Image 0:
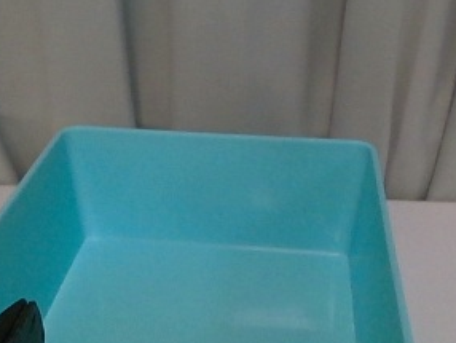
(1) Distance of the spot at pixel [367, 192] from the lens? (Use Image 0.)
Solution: 0.46 m
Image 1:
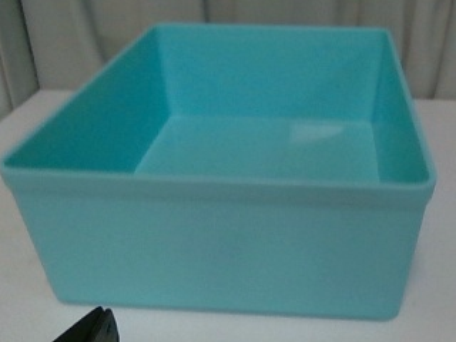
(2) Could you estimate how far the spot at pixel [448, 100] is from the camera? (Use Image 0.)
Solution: 0.53 m
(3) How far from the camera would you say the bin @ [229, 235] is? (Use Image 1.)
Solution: 0.34 m
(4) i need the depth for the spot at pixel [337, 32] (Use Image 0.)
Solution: 0.50 m
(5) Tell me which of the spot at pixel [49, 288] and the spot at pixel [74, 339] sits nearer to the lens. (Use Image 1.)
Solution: The spot at pixel [74, 339]
